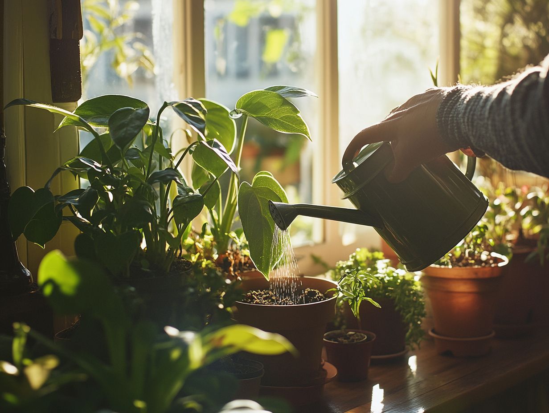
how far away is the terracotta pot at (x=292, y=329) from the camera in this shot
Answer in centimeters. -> 141
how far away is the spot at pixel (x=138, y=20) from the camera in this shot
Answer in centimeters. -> 186
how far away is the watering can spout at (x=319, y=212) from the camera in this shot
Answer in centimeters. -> 132
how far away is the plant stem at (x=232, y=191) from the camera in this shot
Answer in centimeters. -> 161
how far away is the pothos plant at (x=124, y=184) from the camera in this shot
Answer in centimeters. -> 129
